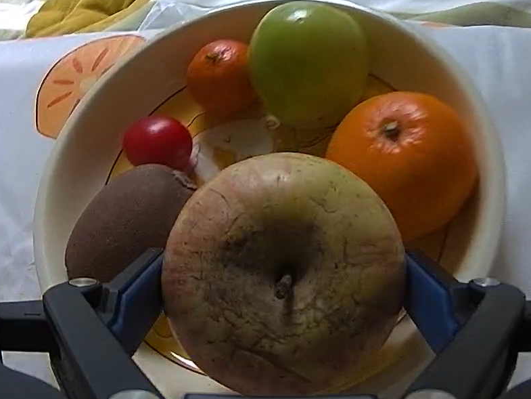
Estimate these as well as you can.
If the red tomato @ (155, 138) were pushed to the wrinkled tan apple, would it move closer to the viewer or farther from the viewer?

closer

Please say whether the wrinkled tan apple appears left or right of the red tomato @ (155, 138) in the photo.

right

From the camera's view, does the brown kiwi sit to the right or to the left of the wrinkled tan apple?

left

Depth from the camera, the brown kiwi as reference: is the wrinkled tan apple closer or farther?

closer

